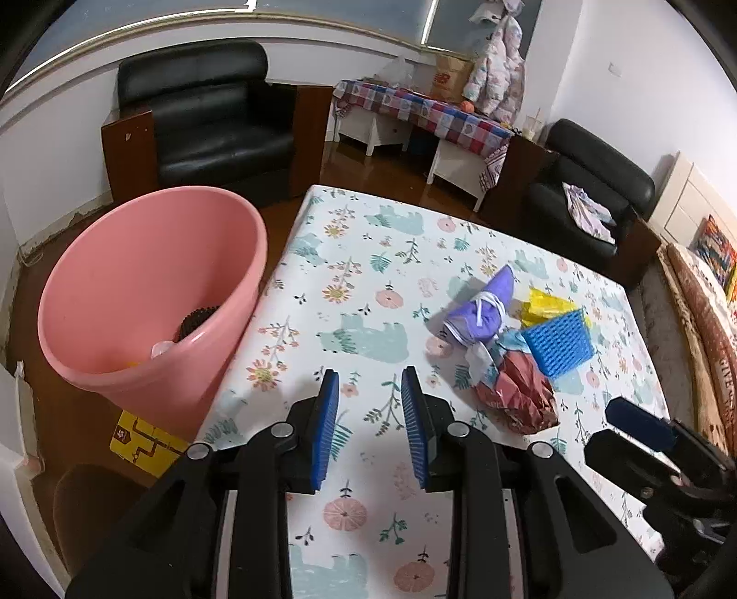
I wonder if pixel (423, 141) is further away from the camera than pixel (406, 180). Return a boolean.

True

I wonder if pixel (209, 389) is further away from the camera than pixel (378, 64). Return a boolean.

False

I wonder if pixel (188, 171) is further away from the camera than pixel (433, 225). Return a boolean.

True

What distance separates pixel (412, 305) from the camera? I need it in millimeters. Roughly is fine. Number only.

239

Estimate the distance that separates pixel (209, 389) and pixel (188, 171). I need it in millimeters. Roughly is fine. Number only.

884

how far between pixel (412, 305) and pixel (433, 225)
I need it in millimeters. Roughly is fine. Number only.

130

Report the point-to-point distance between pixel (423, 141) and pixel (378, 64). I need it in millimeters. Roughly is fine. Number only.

762

